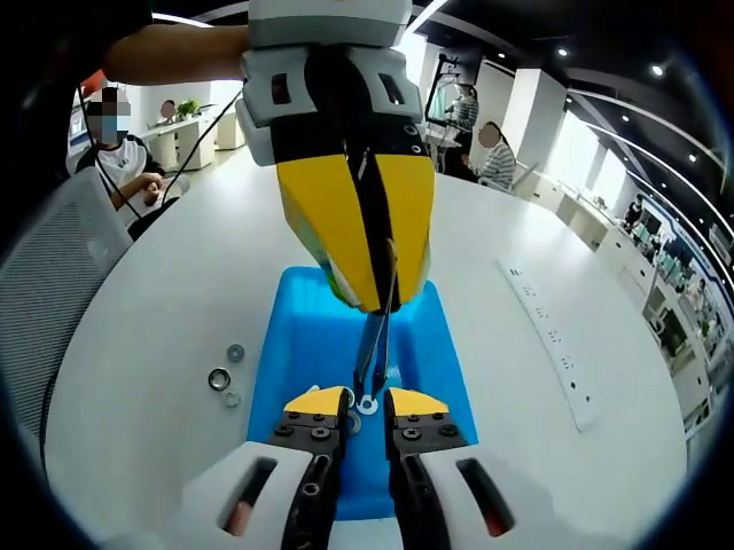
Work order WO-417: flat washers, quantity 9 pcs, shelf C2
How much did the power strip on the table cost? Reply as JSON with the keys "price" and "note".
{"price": null, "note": "The price can't be told from the photo."}
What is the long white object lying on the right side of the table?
A power strip
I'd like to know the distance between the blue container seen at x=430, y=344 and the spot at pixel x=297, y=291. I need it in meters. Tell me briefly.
About 0.112 meters apart.
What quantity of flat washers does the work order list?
9 pcs
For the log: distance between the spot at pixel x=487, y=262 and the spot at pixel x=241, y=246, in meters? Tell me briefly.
0.350 meters
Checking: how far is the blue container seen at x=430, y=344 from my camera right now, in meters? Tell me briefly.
Roughly 0.177 meters from the viewpoint.
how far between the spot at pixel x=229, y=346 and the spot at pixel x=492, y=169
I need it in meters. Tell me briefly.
Approximately 2.103 meters.
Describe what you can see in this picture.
Yellow-tipped grippers and a pair of tweezers are over a blue tray holding small ring-shaped parts on a white table, with people and desks in an office behind.
